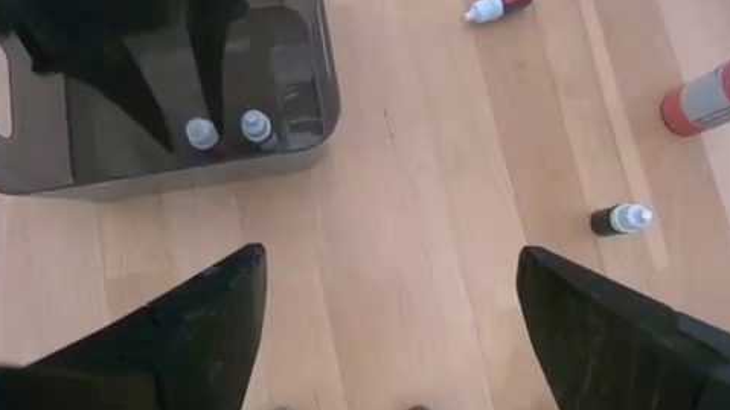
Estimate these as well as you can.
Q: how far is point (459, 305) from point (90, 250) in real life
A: That's roughly 25.0 centimetres.
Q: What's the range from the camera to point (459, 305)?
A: Around 33.1 centimetres.
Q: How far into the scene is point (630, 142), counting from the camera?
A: 35.3 centimetres or so.
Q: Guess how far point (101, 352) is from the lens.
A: It's roughly 6.2 centimetres from the lens.
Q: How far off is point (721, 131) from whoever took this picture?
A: Looks like 35.7 centimetres.
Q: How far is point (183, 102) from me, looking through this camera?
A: It's roughly 34.1 centimetres from the lens.
